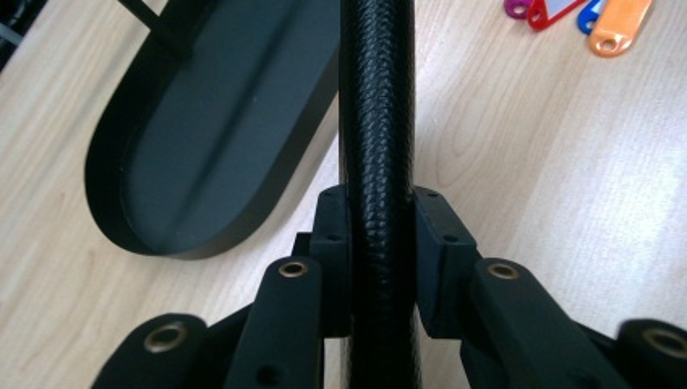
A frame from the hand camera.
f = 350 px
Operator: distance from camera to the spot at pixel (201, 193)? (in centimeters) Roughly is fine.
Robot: Approx. 26 cm.
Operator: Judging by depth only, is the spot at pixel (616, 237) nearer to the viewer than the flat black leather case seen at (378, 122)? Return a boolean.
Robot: False
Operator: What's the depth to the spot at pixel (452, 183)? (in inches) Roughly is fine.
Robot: Approx. 8 in.
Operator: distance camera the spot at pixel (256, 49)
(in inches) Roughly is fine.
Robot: Approx. 11 in.
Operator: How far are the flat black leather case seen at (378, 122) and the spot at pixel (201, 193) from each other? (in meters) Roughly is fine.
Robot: Approx. 0.20 m.
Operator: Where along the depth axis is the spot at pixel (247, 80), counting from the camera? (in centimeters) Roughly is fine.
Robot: Approx. 27 cm.
